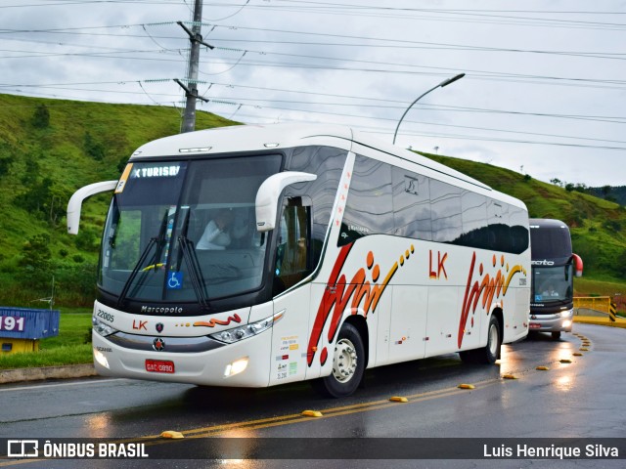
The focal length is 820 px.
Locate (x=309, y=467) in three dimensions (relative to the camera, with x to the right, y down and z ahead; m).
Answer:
(-0.03, 1.92, 6.73)

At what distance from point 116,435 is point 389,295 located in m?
5.16

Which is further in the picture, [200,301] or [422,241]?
[422,241]

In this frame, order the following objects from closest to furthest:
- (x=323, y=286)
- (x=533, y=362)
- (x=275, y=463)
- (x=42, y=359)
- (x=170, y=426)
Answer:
1. (x=275, y=463)
2. (x=170, y=426)
3. (x=323, y=286)
4. (x=42, y=359)
5. (x=533, y=362)

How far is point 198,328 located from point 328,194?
251 cm

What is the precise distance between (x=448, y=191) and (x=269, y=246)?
630 cm

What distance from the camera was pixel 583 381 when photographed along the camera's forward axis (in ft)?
45.1

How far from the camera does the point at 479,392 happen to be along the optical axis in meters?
12.1

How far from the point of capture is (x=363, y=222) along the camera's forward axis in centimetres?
1116

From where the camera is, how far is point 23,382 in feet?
39.3

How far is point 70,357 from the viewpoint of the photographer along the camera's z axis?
13.6 m

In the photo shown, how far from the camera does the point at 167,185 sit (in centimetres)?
981

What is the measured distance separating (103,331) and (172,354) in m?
1.10

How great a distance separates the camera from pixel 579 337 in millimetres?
29109

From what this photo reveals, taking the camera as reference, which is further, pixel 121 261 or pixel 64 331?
pixel 64 331

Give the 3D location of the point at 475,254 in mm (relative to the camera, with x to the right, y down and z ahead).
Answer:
(3134, 386, 15773)

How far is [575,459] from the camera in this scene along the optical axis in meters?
7.39

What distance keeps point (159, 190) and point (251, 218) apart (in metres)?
1.30

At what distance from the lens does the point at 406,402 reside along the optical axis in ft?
35.5

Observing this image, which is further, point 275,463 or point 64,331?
point 64,331

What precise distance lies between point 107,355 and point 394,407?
11.7ft

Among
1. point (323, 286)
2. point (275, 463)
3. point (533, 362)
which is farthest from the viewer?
point (533, 362)

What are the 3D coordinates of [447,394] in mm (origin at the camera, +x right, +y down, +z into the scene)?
(1933, 2299, 11781)
